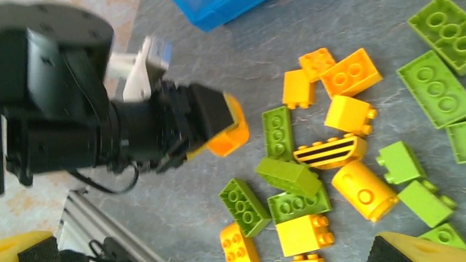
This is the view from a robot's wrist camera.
Which way does the lime green brick near 238,198 have to go in the picture to reach the orange block near 242,256? Up or down?
=> Down.
Estimate the width of the lime green brick near 238,198: is it below 2in?
=> Yes.
